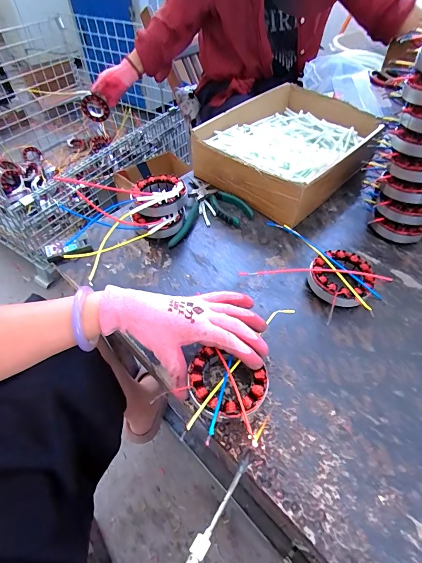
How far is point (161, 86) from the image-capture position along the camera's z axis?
1238 millimetres

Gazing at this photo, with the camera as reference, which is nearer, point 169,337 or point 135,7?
point 169,337

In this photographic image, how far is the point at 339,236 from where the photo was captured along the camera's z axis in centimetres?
53.0

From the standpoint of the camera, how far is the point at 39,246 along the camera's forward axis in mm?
1016

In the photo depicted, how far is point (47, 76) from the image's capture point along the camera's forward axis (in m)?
1.38

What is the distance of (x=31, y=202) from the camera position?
93.3 centimetres

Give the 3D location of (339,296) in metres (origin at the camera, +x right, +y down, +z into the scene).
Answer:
(0.170, 0.020, 0.417)

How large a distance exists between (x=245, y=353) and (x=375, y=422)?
0.16 meters

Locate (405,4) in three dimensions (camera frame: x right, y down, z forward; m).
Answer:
(0.501, -0.712, 0.814)

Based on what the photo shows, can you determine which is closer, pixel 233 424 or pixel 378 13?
pixel 233 424

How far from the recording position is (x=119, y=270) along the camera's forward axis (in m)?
0.47

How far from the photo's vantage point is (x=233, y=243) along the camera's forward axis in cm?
51.5

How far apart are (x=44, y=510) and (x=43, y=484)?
0.03 metres

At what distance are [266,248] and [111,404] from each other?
338mm

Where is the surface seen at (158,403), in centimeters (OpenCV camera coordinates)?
(-11.3, 26.4, 68.3)

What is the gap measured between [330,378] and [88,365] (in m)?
0.30

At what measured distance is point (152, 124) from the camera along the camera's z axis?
1.24 meters

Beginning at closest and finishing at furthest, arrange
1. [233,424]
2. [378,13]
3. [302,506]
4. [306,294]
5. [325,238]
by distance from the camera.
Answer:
[302,506] < [233,424] < [306,294] < [325,238] < [378,13]

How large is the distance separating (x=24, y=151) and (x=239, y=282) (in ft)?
4.68

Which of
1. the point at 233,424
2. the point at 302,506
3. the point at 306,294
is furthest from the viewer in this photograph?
the point at 306,294

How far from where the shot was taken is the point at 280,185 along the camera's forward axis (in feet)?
1.60

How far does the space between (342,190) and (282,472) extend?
0.50m

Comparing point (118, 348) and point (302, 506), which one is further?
point (118, 348)
